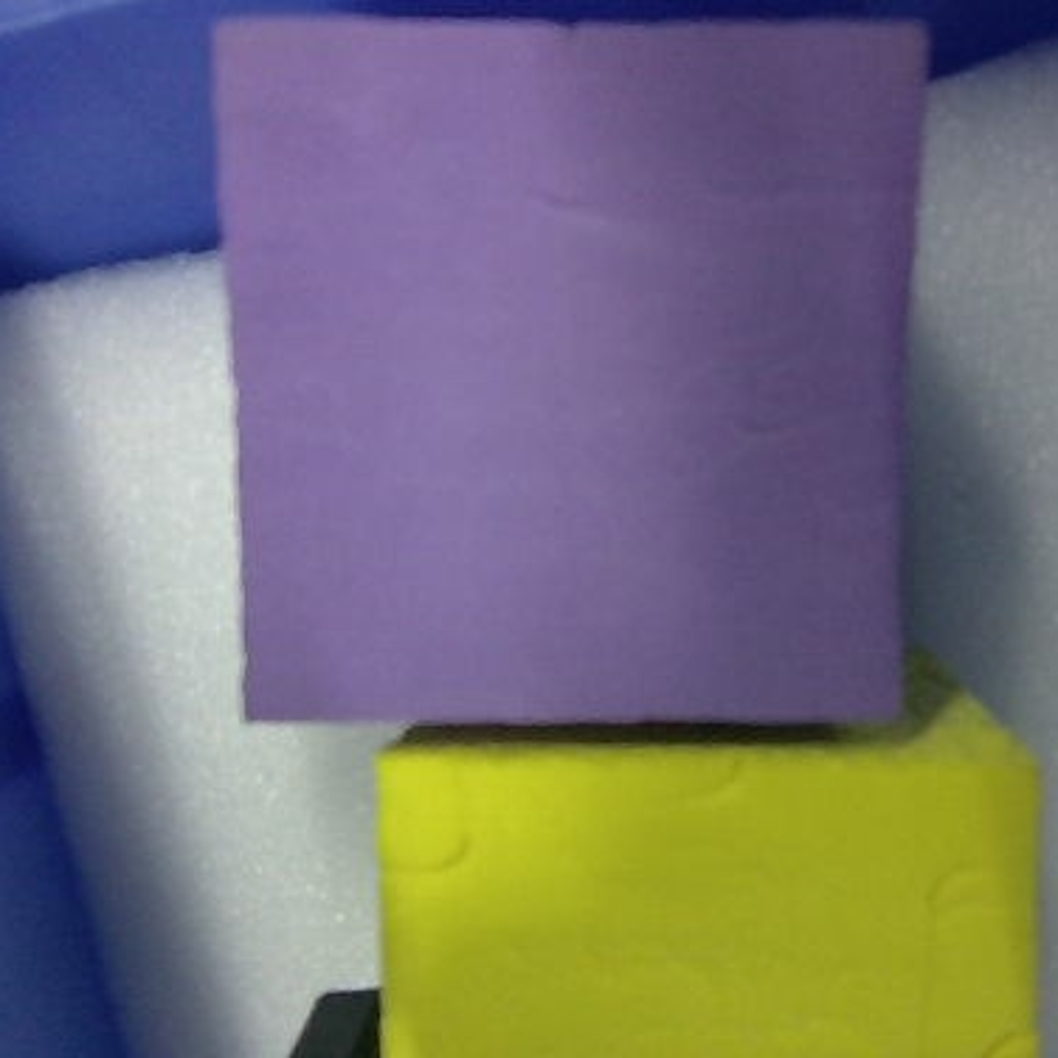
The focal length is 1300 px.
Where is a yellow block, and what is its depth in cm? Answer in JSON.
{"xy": [710, 972], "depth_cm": 11.8}
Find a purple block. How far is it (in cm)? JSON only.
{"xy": [566, 367], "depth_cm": 11.3}
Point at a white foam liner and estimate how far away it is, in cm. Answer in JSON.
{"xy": [88, 617], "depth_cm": 17.2}
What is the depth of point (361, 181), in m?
0.112
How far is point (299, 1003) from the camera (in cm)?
17.6
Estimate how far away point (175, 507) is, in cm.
17.1
